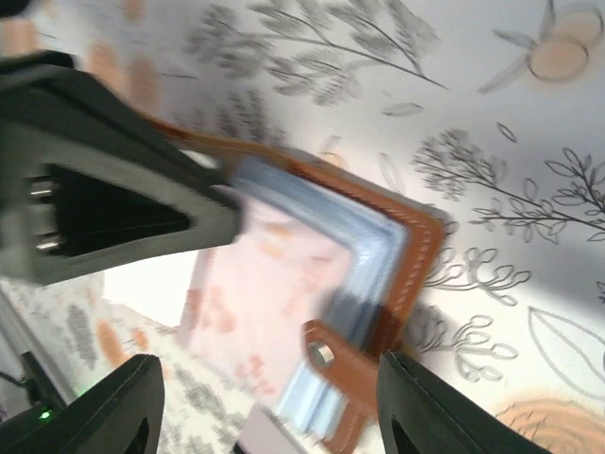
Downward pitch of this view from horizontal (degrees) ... 49°
